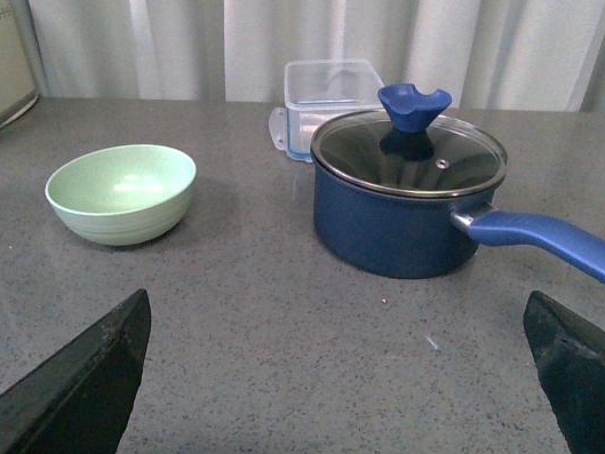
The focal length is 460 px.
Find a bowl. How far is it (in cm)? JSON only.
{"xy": [119, 194], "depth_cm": 48.2}
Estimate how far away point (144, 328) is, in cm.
9.7
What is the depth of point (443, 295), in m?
0.37
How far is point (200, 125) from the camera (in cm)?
68.3
